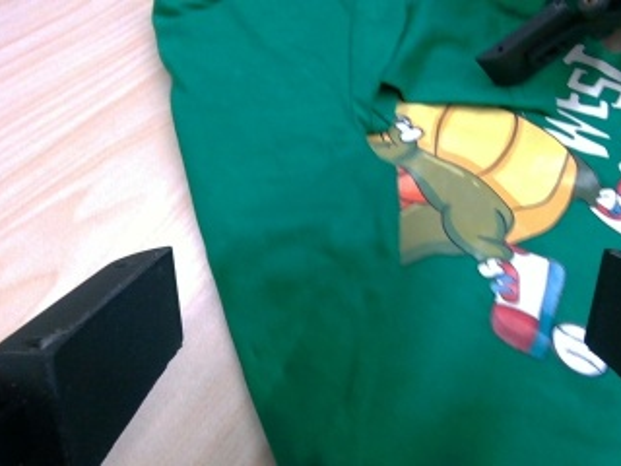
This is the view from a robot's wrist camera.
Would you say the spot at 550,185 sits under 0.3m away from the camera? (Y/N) Y
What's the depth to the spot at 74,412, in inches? around 2.2in
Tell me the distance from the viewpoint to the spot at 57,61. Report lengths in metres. around 0.221m
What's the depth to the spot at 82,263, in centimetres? around 16.0cm
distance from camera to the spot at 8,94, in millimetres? around 210mm
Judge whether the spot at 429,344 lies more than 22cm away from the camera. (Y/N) N
